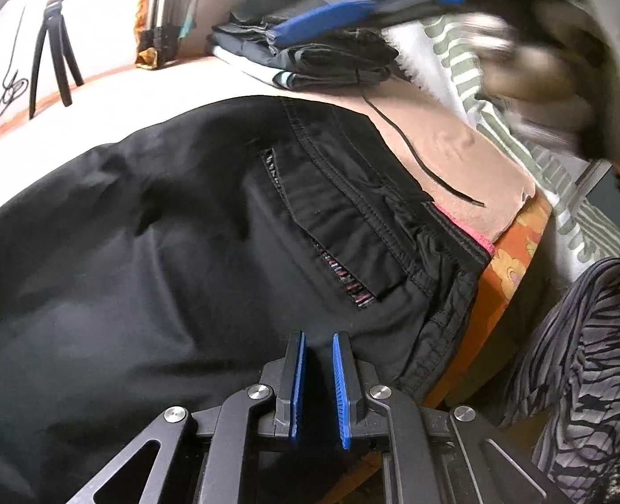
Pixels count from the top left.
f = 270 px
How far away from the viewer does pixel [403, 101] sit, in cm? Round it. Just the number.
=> 40
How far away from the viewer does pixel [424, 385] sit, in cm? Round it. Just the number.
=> 11
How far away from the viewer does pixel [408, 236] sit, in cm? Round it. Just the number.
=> 16
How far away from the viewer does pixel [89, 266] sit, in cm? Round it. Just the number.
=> 11
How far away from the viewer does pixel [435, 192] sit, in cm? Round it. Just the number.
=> 24
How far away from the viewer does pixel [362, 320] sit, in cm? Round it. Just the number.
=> 13
